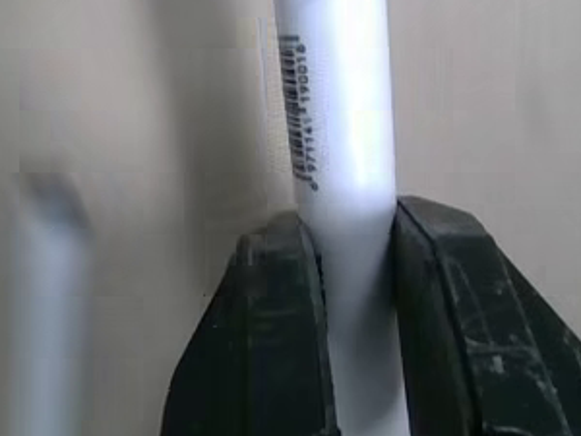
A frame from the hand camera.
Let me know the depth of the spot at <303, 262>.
8.5 centimetres.
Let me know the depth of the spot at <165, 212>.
13.8 centimetres.
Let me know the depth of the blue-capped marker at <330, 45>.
8.9 centimetres.
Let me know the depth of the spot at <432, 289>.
7.8 centimetres.
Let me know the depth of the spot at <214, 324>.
7.7 centimetres.
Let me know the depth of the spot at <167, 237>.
13.9 centimetres.
